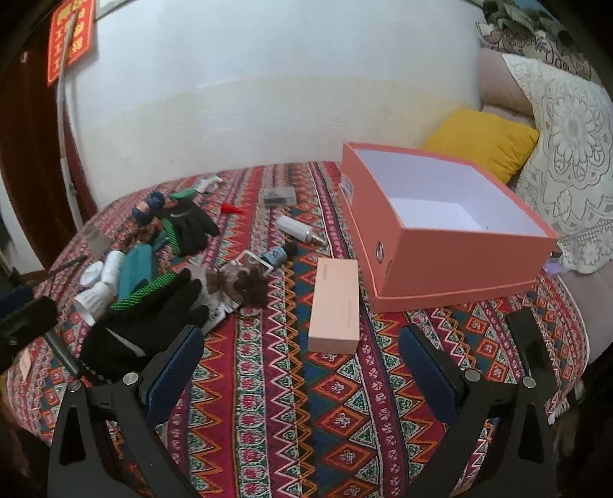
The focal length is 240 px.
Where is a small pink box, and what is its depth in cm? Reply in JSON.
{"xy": [337, 303], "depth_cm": 26.1}
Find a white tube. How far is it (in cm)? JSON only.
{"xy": [299, 230], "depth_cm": 40.3}
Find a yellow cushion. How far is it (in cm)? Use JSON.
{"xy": [483, 142], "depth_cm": 50.8}
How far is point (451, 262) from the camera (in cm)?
23.2
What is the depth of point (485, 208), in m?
0.413
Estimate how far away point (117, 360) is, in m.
0.181
